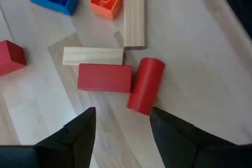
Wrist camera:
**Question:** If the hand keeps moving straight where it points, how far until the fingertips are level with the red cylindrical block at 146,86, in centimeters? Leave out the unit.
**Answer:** 6

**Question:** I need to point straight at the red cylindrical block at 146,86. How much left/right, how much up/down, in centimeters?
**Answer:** 3 to the right; 0 up

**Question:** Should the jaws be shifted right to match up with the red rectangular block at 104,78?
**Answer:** No.

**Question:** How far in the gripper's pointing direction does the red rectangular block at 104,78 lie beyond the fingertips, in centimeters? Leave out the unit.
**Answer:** 7

